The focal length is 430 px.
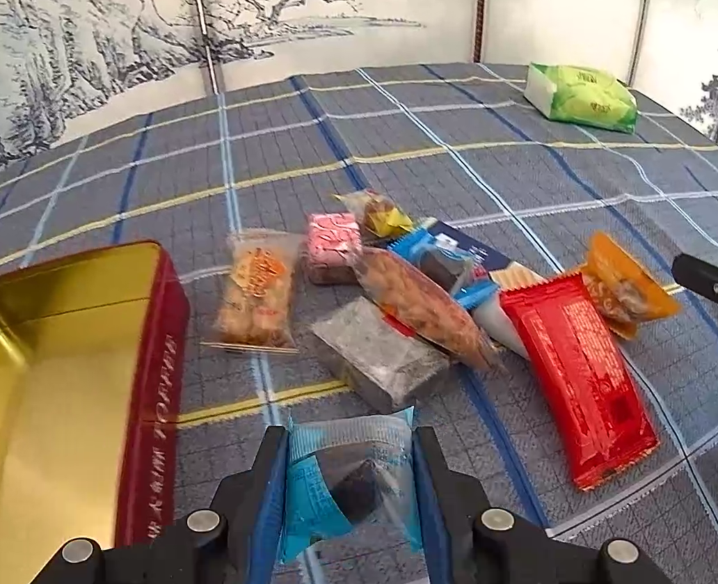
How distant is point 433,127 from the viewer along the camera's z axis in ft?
1.421

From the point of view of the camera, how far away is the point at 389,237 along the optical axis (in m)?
0.287

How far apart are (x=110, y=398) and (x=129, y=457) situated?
0.293 ft

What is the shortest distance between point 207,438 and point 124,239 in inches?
8.13

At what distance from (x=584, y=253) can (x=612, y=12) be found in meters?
0.859

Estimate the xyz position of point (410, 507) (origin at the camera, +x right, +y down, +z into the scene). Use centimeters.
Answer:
(1.2, 4.8, 8.7)

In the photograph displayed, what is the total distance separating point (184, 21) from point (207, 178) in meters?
0.414

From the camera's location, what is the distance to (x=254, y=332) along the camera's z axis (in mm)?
226

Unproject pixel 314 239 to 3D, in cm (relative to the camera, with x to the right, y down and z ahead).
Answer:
(-2.8, -3.3, 26.4)

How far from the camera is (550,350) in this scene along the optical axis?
7.93 inches

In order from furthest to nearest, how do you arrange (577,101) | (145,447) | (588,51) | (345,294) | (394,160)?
(588,51), (577,101), (394,160), (345,294), (145,447)

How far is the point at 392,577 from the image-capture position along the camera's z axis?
15.0cm

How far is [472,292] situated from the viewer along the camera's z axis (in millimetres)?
225

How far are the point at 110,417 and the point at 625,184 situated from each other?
47.8 cm

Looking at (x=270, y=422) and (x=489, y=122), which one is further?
(x=489, y=122)

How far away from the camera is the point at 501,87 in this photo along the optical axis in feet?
1.798

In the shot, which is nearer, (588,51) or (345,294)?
(345,294)

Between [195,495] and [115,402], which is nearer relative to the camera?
[195,495]

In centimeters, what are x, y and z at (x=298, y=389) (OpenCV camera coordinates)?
(-3.1, 5.1, 21.8)

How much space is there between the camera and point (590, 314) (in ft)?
0.703

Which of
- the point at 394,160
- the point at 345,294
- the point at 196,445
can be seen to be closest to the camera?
the point at 196,445

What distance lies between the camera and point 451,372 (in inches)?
8.73

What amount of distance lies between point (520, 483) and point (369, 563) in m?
0.079
